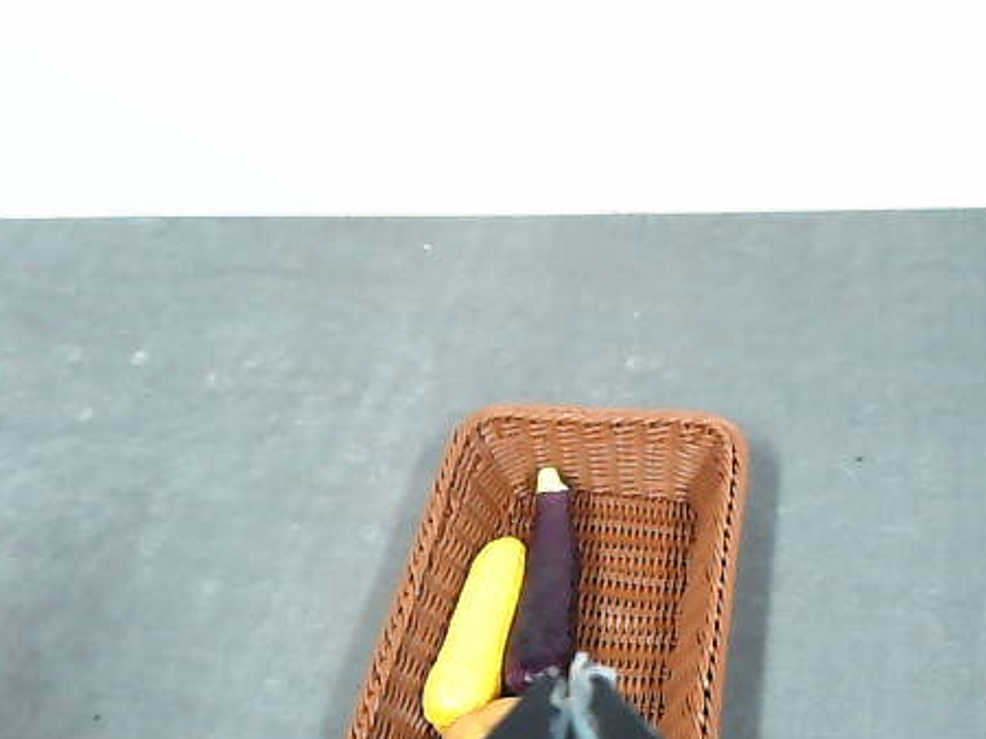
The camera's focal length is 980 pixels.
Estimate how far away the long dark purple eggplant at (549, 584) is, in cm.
57.3
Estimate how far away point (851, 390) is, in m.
0.71
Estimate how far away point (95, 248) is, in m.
0.92
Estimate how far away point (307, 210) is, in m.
0.92
